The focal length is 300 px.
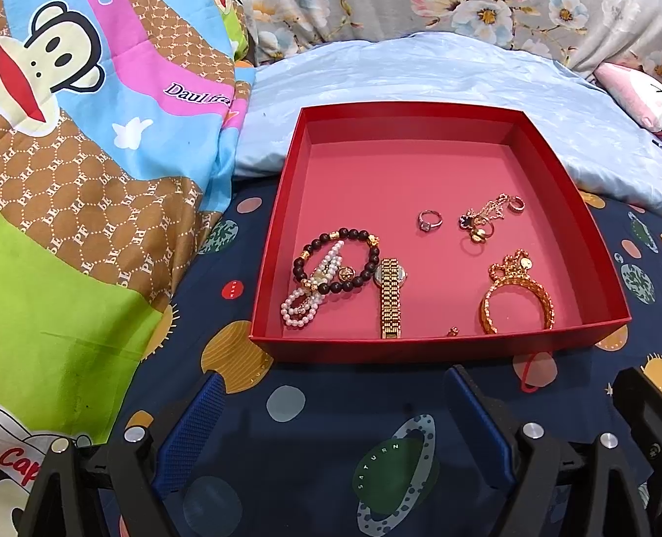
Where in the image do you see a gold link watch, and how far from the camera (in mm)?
(391,296), 201 mm

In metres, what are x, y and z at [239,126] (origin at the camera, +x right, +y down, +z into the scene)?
(-0.126, -0.199, 0.373)

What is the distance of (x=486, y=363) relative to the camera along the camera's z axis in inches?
6.52

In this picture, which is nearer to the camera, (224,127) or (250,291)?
(250,291)

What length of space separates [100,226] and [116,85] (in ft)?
0.81

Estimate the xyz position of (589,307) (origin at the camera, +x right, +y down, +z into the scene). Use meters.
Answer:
(0.195, 0.026, 0.164)

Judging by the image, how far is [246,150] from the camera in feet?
1.10

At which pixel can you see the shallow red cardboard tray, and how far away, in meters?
(440, 342), 0.140 meters

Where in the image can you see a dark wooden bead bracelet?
(337,260)

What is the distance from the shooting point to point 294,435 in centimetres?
15.6

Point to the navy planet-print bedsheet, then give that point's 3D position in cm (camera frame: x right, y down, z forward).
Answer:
(332,457), at (0.1, 10.6, 14.4)

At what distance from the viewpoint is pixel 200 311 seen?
0.23m

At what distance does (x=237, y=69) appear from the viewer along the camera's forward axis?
0.55 metres

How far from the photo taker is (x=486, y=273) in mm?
205

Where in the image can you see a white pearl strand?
(305, 301)

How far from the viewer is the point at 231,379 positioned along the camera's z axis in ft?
0.61

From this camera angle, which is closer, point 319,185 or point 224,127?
point 319,185

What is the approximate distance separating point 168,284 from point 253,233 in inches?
3.87

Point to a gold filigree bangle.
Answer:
(518,296)

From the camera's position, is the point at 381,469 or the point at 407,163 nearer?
the point at 381,469

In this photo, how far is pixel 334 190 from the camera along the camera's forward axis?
271mm

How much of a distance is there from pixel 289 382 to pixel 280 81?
630 millimetres

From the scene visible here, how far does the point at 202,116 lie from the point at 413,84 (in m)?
0.37
